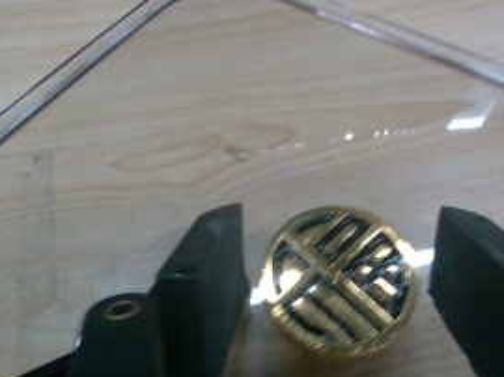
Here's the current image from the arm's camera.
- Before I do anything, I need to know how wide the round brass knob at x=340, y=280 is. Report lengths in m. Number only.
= 0.031
